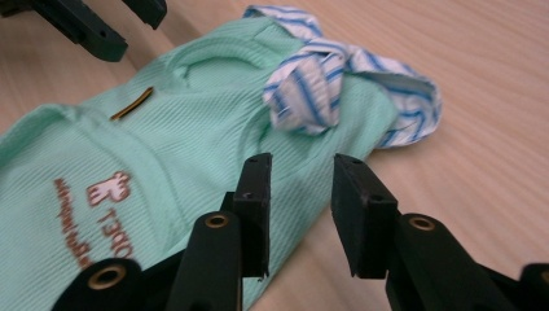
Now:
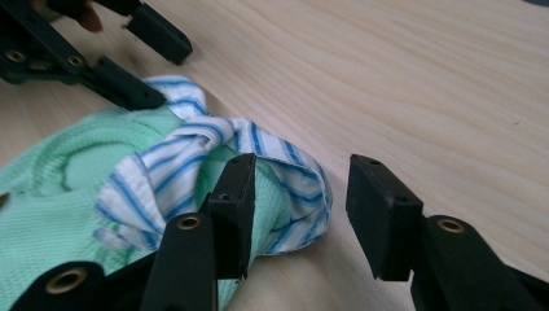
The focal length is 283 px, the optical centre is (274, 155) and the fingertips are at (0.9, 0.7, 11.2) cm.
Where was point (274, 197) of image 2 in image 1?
[387, 109]
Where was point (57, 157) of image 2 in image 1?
[181, 66]
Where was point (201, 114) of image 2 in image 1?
[319, 37]
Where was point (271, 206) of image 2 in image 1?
[383, 118]
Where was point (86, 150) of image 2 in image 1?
[204, 63]
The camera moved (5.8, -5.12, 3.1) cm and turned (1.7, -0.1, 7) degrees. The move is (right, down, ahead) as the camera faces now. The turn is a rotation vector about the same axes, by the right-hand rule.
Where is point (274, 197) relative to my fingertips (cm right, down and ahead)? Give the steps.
Same point in image 1: (387, 109)
Lens distortion: small
With the camera's turn undone = (387, 109) rotated by (-1.7, 0.1, -7) degrees = (381, 104)
Parallax in x = 381 - 274 = 107 px
Pixels from centre = 381 - 274 = 107 px
Depth = (focal length * move right - pixels from centre * move ahead) / parallax = (283 * 5.8 - 107 * 3.1) / 107 = (1641.4 - 331.7) / 107 = 1309.7 / 107 = 12.2 cm
Right of the camera = (x - centre x) * depth / focal length = (274 - 274) * 12.2 / 283 = 0.0 cm
Down from the camera = (y - centre y) * depth / focal length = (197 - 155) * 12.2 / 283 = 1.8 cm
Offset = (right, down, depth) - fingertips = (0.0, 1.8, 12.2) - (0.9, 0.7, 11.2) = (-0.9, 1.1, 1.0) cm
Is that point where the fingertips would close? maybe
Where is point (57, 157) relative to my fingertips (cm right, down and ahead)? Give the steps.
Same point in image 1: (181, 66)
Lens distortion: small
With the camera's turn undone = (181, 66) rotated by (-1.7, 0.1, -7) degrees = (173, 87)
Parallax in x = 173 - 57 = 116 px
Pixels from centre = 173 - 274 = -101 px
Depth = (focal length * move right - pixels from centre * move ahead) / parallax = (283 * 5.8 - (-101) * 3.1) / 116 = (1641.4 - (-313.1)) / 116 = 1954.5 / 116 = 16.8 cm
Right of the camera = (x - centre x) * depth / focal length = (57 - 274) * 16.8 / 283 = -12.9 cm
Down from the camera = (y - centre y) * depth / focal length = (157 - 155) * 16.8 / 283 = 0.1 cm
Offset = (right, down, depth) - fingertips = (-12.9, 0.1, 16.8) - (0.9, 0.7, 11.2) = (-13.8, -0.6, 5.6) cm
Is that point where the fingertips would close? no
